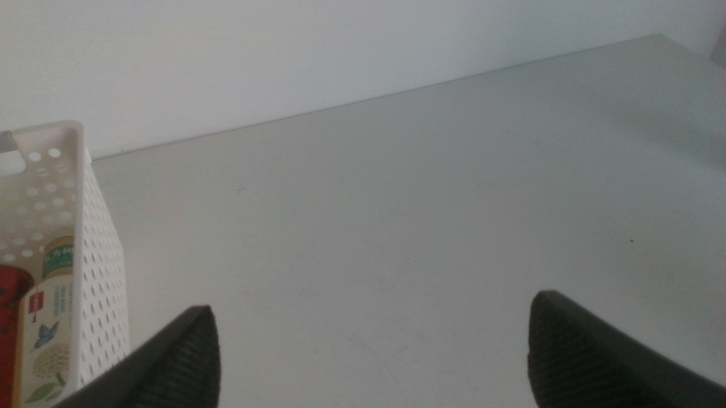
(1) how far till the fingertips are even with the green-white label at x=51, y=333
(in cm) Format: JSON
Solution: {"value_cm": 21.0}
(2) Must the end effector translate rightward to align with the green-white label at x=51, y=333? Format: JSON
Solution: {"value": false}
